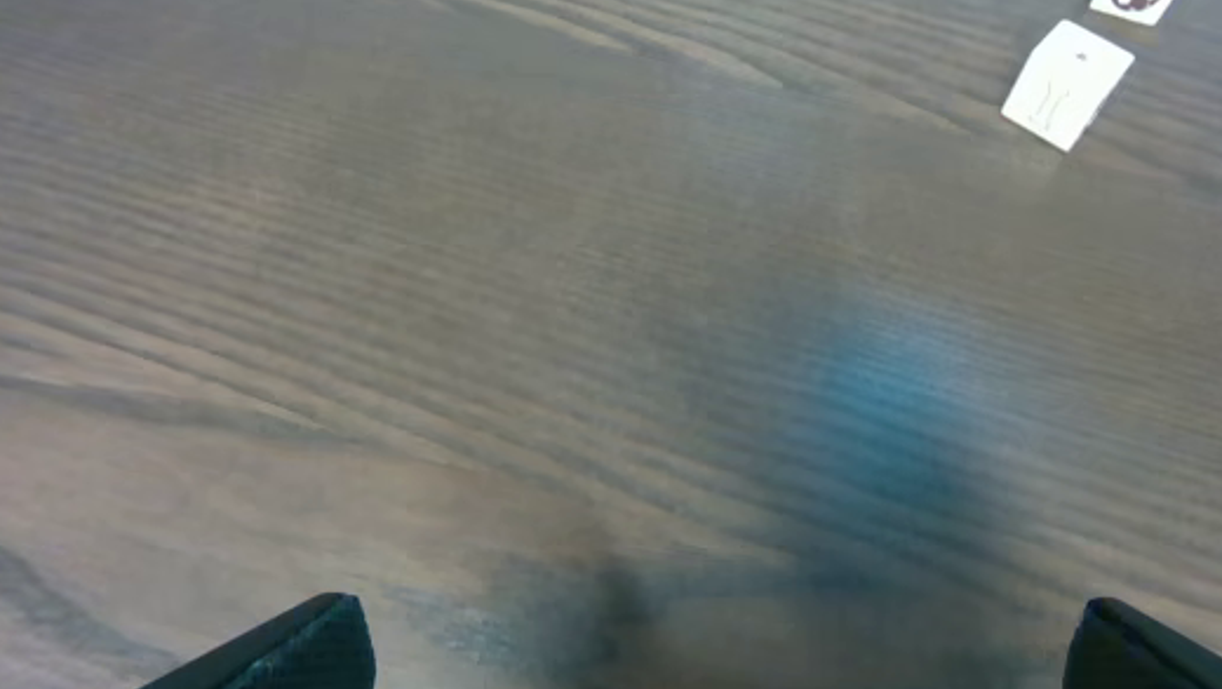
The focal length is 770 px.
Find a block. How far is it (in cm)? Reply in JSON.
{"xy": [1075, 69], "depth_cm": 27.4}
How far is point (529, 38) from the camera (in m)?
0.301
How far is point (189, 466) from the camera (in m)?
0.204
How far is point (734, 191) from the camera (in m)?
0.269
